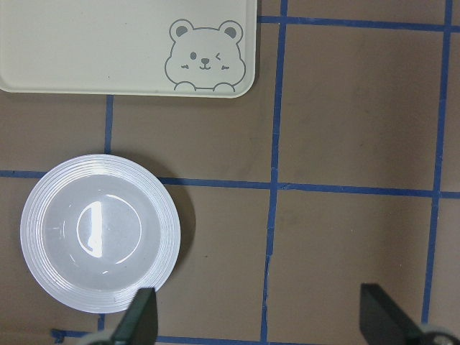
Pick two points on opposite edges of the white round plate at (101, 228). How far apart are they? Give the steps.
Real size ≈ 22.4 cm
Edge pixels: (32, 273), (167, 191)
Size in pixels = √((167 − 32)² + (273 − 191)²) = 158 px
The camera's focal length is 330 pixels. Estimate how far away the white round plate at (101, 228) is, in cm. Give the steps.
Distance from the camera = focal length × real size ÷ size in pixels = 330 × 22.4 ÷ 158 = 46.8 cm
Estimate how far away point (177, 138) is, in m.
0.487
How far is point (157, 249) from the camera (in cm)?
47.6
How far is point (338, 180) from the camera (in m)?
0.489
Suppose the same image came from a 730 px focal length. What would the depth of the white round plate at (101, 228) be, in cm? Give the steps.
Distance from the camera = focal length × real size ÷ size in pixels = 730 × 22.4 ÷ 158 = 103.5 cm
